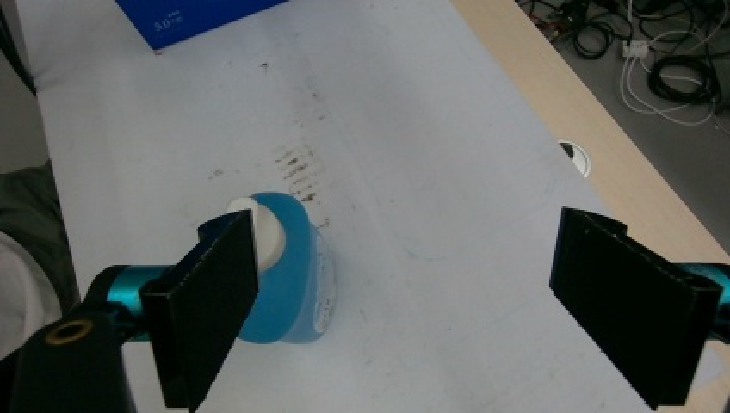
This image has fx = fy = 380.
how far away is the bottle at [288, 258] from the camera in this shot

It's about 19.5 centimeters away.

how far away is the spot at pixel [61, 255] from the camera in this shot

It's about 42.4 centimeters away.

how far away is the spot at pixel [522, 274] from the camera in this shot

It's about 35.6 centimeters away.

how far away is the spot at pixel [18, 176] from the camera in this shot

It's about 43.8 centimeters away.

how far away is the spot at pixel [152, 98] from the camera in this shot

It's about 43.5 centimeters away.

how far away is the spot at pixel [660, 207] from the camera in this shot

It's about 39.6 centimeters away.

